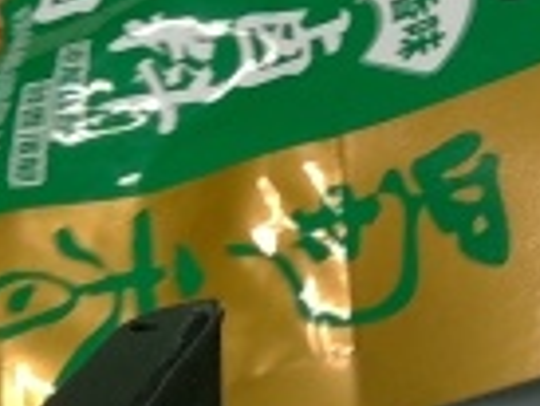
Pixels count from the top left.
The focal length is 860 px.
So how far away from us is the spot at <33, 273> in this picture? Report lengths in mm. 170 mm
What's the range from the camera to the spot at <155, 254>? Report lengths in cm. 16.6 cm
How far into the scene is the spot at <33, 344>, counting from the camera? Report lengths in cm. 16.1 cm
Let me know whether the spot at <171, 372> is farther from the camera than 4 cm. Yes
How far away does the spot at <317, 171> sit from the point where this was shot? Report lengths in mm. 165 mm
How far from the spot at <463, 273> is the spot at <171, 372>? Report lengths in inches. 2.8 in
